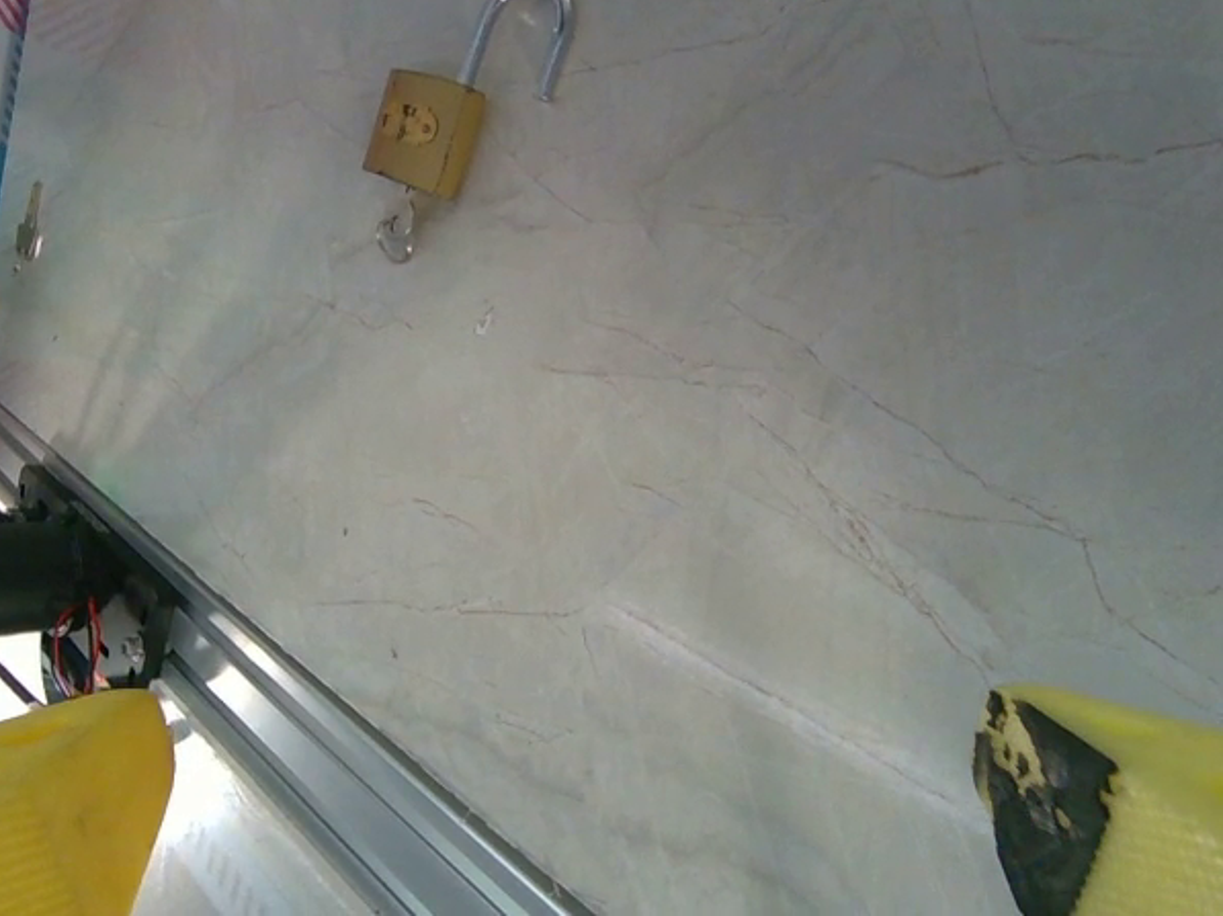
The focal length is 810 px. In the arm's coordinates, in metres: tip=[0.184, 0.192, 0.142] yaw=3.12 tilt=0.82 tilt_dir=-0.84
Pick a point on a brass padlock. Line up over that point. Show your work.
Brass padlock: at (429, 121)
Spot straight below the gripper: (883, 609)
Offset right in the picture ≈ -0.141 m
Offset up in the picture ≈ 0.163 m
Picture right, in the arm's axes = (cos(yaw), sin(yaw)) = (cos(3.12), sin(3.12)) = (-1.000, 0.022)
Picture up, in the arm's axes = (-sin(yaw), cos(yaw)) = (-0.022, -1.000)
Move = offset right · picture right + offset up · picture up = -0.141 · (-1.000, 0.022) + 0.163 · (-0.022, -1.000) = (0.137, -0.166) m
New position = tip + move = (0.184, 0.192) + (0.137, -0.166) = (0.321, 0.026) m
Distance to move = √(0.137² + (-0.166)²) = 0.215 m
Lined up before the move (within 0.02 m)? 0.215 ≥ 0.02, so no
